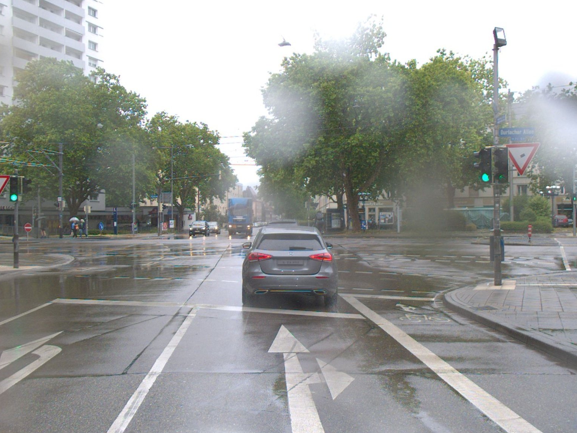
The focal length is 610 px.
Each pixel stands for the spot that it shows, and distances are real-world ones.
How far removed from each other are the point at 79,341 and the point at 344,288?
4490 millimetres

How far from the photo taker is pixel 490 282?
1548cm

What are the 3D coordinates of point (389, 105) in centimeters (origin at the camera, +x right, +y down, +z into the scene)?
(885, -929, 5334)

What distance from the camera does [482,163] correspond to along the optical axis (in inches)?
582

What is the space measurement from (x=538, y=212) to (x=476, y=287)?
157 feet

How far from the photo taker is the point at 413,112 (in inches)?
2154

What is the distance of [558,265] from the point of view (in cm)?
1941

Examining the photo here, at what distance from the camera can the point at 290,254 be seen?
1048 cm

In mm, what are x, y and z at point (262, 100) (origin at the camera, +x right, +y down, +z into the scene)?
(-3143, -13377, 72860)

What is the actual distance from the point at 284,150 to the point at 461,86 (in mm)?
17152

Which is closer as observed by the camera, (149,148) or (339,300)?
(339,300)

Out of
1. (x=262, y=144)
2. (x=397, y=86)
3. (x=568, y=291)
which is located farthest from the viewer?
(x=262, y=144)

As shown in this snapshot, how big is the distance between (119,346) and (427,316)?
5.01m

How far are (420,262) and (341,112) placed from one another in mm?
45324

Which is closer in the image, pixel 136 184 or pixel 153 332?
pixel 153 332

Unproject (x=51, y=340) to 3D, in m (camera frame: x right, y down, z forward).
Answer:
(-3.21, 1.61, 8.16)

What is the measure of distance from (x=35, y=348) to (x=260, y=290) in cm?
392

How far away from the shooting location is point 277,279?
1041 centimetres

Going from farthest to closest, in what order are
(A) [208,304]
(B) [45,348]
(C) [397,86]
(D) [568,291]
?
(C) [397,86] → (D) [568,291] → (A) [208,304] → (B) [45,348]

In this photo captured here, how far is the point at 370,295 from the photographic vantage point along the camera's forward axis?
10.4m

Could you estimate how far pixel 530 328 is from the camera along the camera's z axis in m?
8.20

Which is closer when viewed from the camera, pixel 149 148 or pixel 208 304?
pixel 208 304

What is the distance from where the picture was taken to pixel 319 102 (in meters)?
54.7
